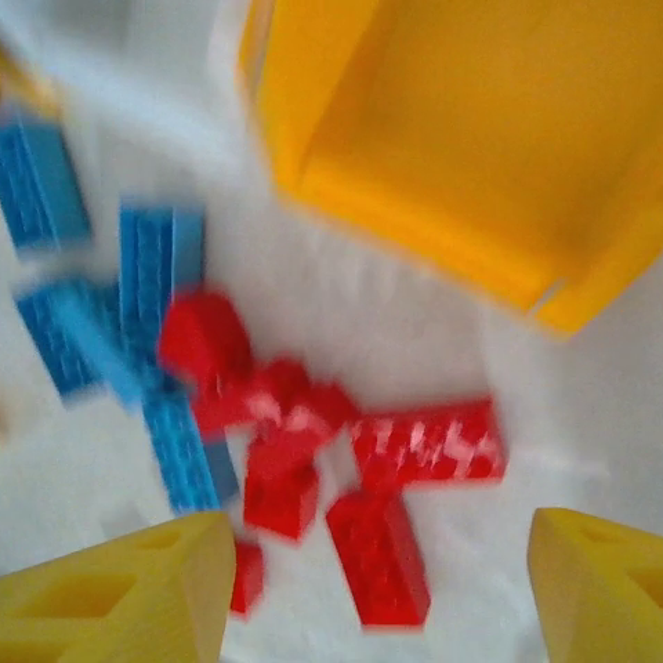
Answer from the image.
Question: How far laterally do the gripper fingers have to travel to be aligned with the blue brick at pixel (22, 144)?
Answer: 167 millimeters to the left

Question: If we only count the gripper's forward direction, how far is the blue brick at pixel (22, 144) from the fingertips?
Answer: 199 millimeters

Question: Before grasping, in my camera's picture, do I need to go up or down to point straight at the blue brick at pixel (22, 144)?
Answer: up

